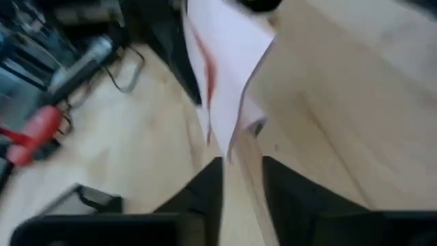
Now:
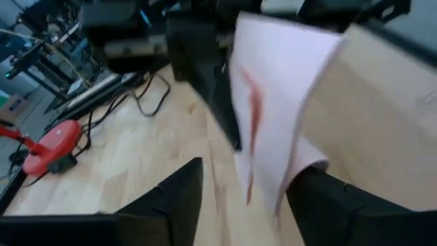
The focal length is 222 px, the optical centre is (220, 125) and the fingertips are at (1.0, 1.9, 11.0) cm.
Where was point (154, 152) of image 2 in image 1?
[133, 126]
